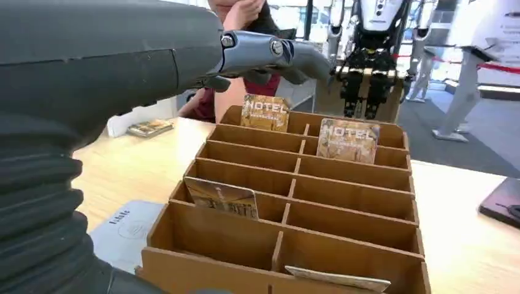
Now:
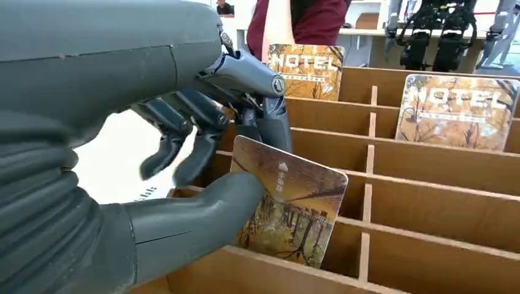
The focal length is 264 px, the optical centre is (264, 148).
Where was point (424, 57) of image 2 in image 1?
[359, 92]
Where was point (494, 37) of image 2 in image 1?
[410, 78]
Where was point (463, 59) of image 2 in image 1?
[390, 95]
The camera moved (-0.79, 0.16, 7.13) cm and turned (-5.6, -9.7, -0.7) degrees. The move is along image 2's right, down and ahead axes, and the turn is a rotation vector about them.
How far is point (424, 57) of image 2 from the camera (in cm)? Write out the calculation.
Match in image 1: (359, 92)
Lens distortion: small
Without the rotation = (359, 92) rotated by (5.6, 9.7, 0.7) degrees = (418, 60)
Disparity in x = 418 − 424 = -6 px, too small to triangulate
Estimated depth ≈ 174.9 cm
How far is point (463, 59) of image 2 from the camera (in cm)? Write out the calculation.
Match in image 1: (390, 95)
Lens distortion: small
Without the rotation = (390, 95) rotated by (5.6, 9.7, 0.7) degrees = (456, 62)
Disparity in x = 456 − 463 = -7 px, too small to triangulate
Estimated depth ≈ 174.2 cm
